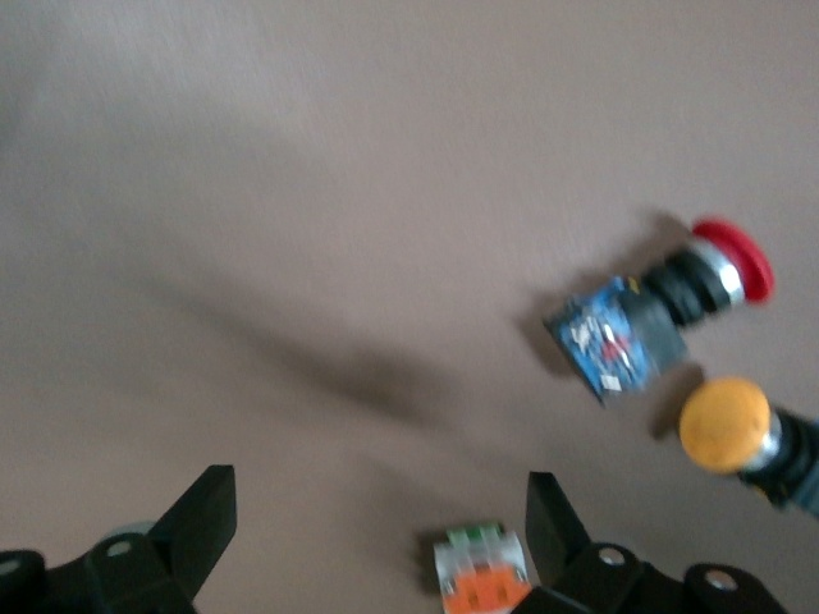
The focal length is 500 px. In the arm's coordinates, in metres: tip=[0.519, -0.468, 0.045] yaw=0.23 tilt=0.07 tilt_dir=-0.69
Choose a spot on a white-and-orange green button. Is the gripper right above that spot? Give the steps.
White-and-orange green button: at (483, 576)
Spot straight below the gripper: (385, 438)
Offset right in the image ≈ 0.039 m
Offset up in the image ≈ -0.049 m
Image right, in the arm's axes = (cos(yaw), sin(yaw)) = (cos(0.23), sin(0.23)) = (0.974, 0.228)
Image up, in the arm's axes = (-sin(yaw), cos(yaw)) = (-0.228, 0.974)
Move = offset right · image right + offset up · image up = 0.039 · (0.974, 0.228) + (-0.049) · (-0.228, 0.974) = (0.049, -0.039) m
Goal = tip + move = (0.519, -0.468) + (0.049, -0.039) = (0.568, -0.507) m
Distance to move = √(0.049² + (-0.039)²) = 0.063 m
Lined up (within 0.02 m)? 0.063 ≥ 0.02, so no
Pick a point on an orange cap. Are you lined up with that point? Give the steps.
Orange cap: at (724, 427)
Spot straight below the gripper: (385, 438)
Offset right in the image ≈ 0.135 m
Offset up in the image ≈ 0.010 m
Image right, in the arm's axes = (cos(yaw), sin(yaw)) = (cos(0.23), sin(0.23)) = (0.974, 0.228)
Image up, in the arm's axes = (-sin(yaw), cos(yaw)) = (-0.228, 0.974)
Move = offset right · image right + offset up · image up = 0.135 · (0.974, 0.228) + 0.010 · (-0.228, 0.974) = (0.129, 0.041) m
Goal = tip + move = (0.519, -0.468) + (0.129, 0.041) = (0.648, -0.427) m
Distance to move = √(0.129² + 0.041²) = 0.135 m
Lined up (within 0.02 m)? 0.135 ≥ 0.02, so no
